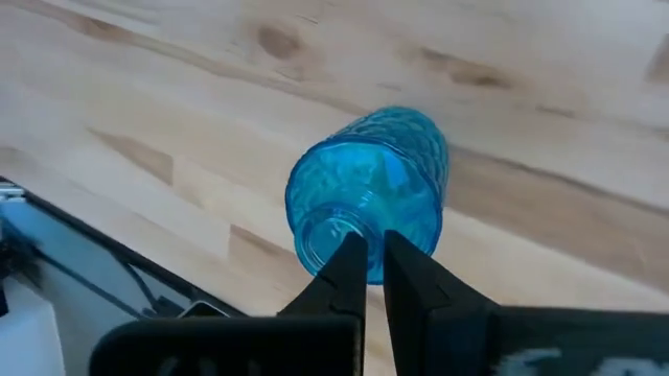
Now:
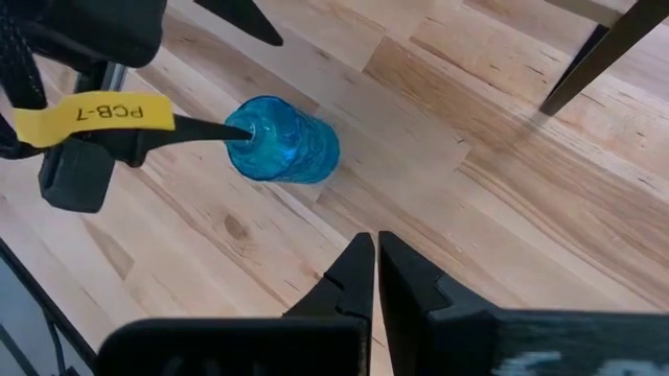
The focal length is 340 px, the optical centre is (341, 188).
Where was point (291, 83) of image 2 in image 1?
out of view
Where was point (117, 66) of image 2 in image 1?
out of view
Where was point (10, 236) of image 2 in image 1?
[44, 190]
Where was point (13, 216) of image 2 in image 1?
[33, 167]
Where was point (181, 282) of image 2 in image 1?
[237, 157]
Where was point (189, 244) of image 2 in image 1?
[227, 101]
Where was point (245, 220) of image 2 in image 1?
[287, 24]
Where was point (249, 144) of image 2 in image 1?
moved
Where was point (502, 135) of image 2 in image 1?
out of view
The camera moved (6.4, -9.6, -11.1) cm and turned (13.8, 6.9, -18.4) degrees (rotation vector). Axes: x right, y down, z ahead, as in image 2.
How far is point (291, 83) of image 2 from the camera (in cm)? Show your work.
Same point in image 1: out of view, so can't triangulate
Depth by eye ≈ 33.2 cm
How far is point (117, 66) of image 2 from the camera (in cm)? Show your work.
Same point in image 1: out of view, so can't triangulate
Depth by eye ≈ 16.5 cm
